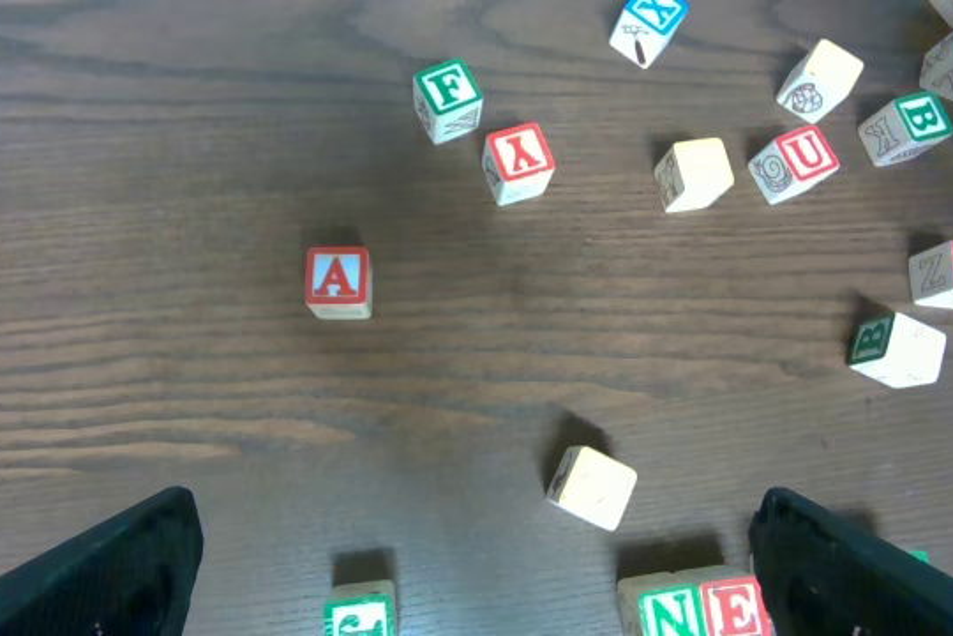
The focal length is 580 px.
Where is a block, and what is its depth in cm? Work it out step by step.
Location: (817, 85)
Endpoints: (796, 66), (845, 99)
Size in the image = sqrt((845 - 796)^2 + (99 - 66)^2) = 59 px
Physical size ≈ 3.5 cm
Distance = focal length * physical size / size in the image = 580 * 3.5 / 59 = 34.4 cm
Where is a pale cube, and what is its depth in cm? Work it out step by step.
Location: (897, 350)
Endpoints: (884, 384), (913, 319)
Size in the image = sqrt((913 - 884)^2 + (384 - 319)^2) = 71 px
Physical size ≈ 3.9 cm
Distance = focal length * physical size / size in the image = 580 * 3.9 / 71 = 31.9 cm
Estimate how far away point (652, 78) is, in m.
0.364
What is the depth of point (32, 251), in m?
0.305
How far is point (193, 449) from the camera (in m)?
0.288
